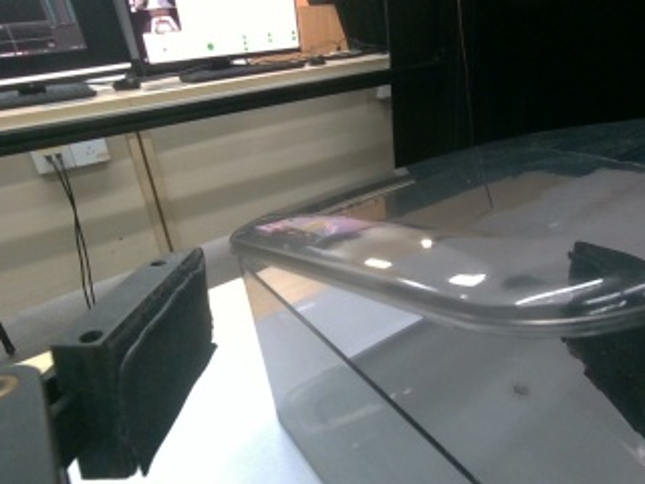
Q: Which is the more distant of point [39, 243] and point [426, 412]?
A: Point [39, 243].
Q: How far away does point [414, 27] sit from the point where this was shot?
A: 124.5 cm.
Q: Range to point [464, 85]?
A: 130.0 cm.
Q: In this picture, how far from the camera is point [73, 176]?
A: 118.1 cm.
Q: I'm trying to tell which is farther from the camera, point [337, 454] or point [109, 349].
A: Point [337, 454].
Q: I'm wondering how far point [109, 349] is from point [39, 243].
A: 133.2 cm.
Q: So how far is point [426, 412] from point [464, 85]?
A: 127.1 cm.
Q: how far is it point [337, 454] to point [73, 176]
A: 124.0 cm.
